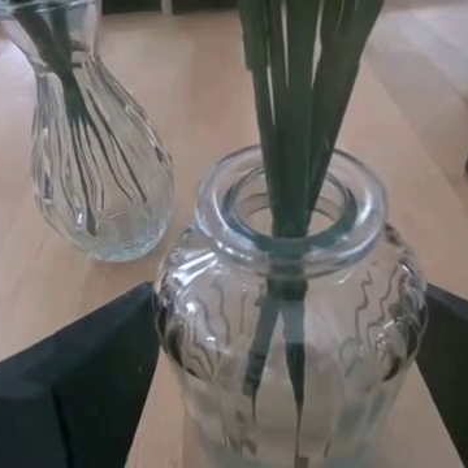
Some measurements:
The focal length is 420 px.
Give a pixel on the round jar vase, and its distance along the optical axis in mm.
column 287, row 324, 83 millimeters
